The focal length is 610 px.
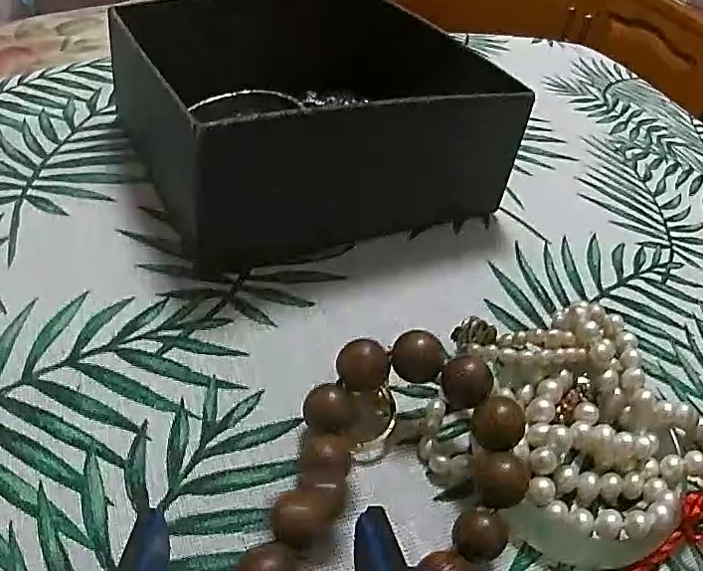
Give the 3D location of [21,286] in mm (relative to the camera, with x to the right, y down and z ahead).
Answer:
(-109, -2, 183)

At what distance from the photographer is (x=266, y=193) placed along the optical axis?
185mm

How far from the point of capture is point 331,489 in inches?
5.57

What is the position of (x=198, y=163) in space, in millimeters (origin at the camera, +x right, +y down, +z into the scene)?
(-42, -35, 166)

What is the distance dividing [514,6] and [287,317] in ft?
5.390

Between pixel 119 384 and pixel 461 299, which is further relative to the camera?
pixel 461 299

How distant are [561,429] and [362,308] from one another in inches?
2.91

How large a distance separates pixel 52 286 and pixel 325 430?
0.104 meters

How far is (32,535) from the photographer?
0.124 metres

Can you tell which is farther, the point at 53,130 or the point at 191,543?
the point at 53,130

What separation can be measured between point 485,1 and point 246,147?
171.7cm

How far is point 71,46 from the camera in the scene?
3.386 feet

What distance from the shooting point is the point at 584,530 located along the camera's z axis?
14.3 cm

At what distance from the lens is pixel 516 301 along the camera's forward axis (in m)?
0.214

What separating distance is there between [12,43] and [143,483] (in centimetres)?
121.2

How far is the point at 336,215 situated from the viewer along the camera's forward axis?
205 millimetres

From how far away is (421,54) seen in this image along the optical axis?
0.263 m

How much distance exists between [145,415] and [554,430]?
0.368 feet

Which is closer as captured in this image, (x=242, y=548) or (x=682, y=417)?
(x=242, y=548)

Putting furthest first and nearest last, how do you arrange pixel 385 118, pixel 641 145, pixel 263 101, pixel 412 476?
pixel 641 145 → pixel 263 101 → pixel 385 118 → pixel 412 476

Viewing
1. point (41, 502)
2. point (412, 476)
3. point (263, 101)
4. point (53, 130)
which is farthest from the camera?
point (263, 101)

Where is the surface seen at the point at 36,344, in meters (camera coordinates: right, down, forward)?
(-0.095, 0.016, 0.166)

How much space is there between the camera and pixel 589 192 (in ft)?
0.931
